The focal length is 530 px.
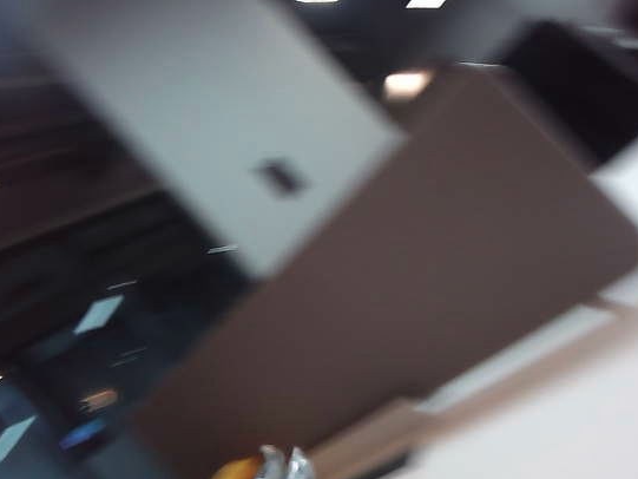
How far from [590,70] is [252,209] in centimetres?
172.8

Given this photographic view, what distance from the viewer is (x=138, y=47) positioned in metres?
1.924

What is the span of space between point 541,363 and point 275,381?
0.486 metres

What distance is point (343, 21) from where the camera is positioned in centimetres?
357.5

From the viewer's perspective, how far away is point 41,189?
3.789 meters

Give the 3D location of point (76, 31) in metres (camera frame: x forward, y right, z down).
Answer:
(1.993, -0.872, -0.748)

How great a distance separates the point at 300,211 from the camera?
6.068 feet

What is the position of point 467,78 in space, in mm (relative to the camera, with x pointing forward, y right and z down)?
(650, 180, -195)

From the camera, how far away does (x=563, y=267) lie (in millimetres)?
682

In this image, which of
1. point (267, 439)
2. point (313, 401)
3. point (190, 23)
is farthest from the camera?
point (190, 23)

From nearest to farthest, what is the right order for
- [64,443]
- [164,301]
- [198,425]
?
1. [198,425]
2. [64,443]
3. [164,301]

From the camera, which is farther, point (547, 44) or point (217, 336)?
point (547, 44)

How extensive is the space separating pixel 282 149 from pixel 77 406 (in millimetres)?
2555

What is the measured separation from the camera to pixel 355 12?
3.510 meters

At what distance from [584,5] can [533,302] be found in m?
2.614

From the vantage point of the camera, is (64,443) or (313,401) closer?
(313,401)

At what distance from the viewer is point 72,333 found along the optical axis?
12.062 feet

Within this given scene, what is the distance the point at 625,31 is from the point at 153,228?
336.9cm

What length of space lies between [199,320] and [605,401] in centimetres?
385.3

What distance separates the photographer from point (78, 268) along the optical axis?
3835 mm

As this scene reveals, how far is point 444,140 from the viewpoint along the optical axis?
69.0 centimetres

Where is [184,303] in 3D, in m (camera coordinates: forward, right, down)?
(4.165, -1.034, 0.496)
